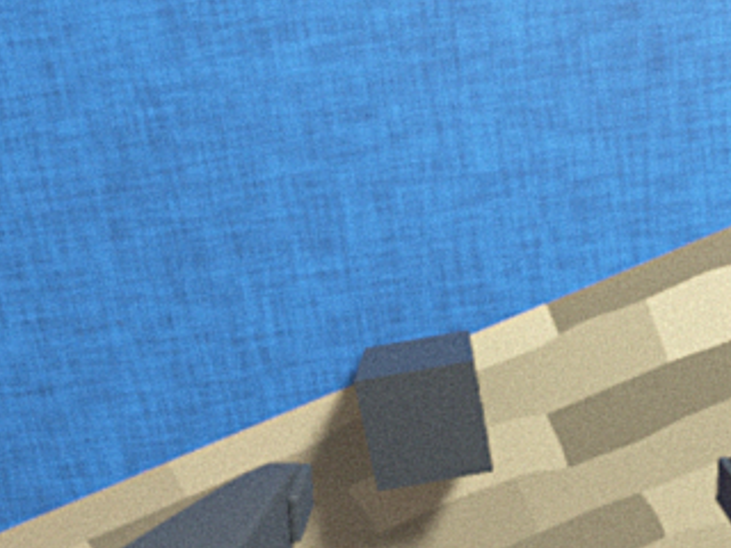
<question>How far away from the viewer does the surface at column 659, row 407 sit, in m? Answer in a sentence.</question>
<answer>Seen from the camera, the surface at column 659, row 407 lies at a depth of 0.306 m.</answer>
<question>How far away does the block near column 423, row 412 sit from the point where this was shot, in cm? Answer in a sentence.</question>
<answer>In this image, the depth of the block near column 423, row 412 is roughly 27.2 cm.</answer>
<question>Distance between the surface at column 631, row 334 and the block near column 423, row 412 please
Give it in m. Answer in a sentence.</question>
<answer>A string stretched from the surface at column 631, row 334 to the block near column 423, row 412 would measure 0.092 m.</answer>
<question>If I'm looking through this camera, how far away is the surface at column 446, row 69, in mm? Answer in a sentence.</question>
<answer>The depth of the surface at column 446, row 69 is 291 mm.</answer>
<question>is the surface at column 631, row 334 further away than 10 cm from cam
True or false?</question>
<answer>true</answer>
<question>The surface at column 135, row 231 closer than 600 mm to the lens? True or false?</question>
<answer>true</answer>
